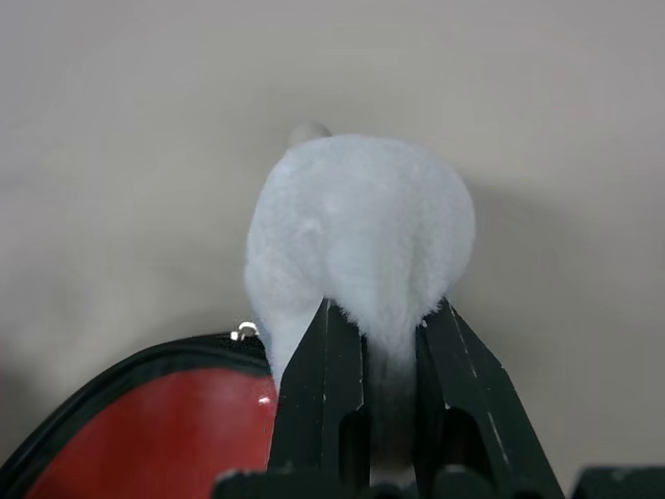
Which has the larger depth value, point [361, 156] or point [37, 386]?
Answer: Point [37, 386]
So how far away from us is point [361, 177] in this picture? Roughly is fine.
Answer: About 82 millimeters
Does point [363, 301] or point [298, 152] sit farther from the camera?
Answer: Point [298, 152]
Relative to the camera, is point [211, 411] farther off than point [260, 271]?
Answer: Yep
